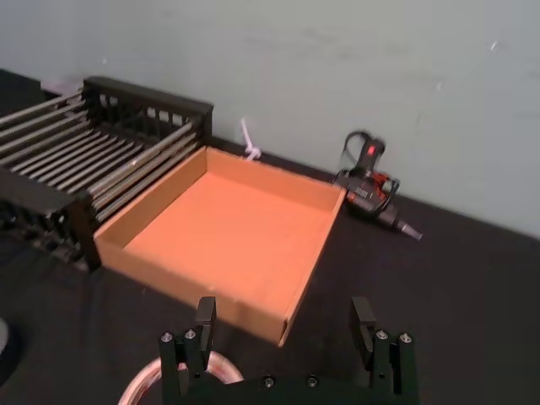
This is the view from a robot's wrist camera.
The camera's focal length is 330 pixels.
Q: Which is closer to where the photo was taken from, the white tape seen at column 222, row 364 or the spot at column 229, row 94?
A: white tape seen at column 222, row 364
Q: The spot at column 95, row 89 — depth, in mm?
A: 483
Q: Which of the spot at column 175, row 204 and the spot at column 191, row 257 is at the greater distance from the camera?
A: spot at column 175, row 204
Q: How much distance separates the camera from the spot at column 424, row 220, in mm?
A: 432
Q: Work out which of the spot at column 453, row 124 and the spot at column 118, row 148 is closer to the camera.
A: spot at column 453, row 124
Q: I need the actual distance from the white tape seen at column 222, row 364 to the spot at column 191, row 257, not the on-screen one. Measure in mm.
A: 122
